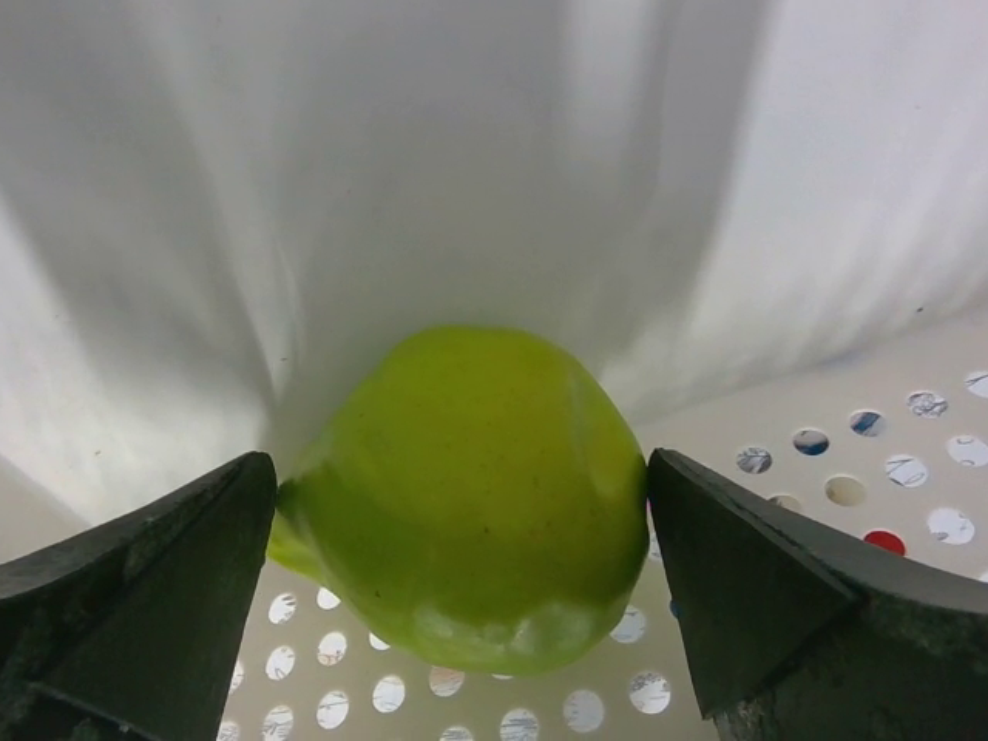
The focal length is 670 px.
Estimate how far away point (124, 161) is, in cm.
12.0
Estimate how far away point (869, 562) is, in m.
0.080
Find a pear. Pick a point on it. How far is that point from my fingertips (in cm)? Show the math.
Where the fingertips would meet: at (459, 460), depth ≈ 14.9 cm
Pear: at (470, 541), depth ≈ 11.9 cm
Forward = object depth − fingertip depth = 11.9 − 14.9 = -3.0 cm
Right of the fingertips ≈ 0.2 cm
Down from the fingertips ≈ 1.1 cm
Total distance = √(forward² + right² + down²) = √((-3.0)² + 0.2² + 1.1²) = 3.2 cm
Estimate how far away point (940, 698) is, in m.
0.057
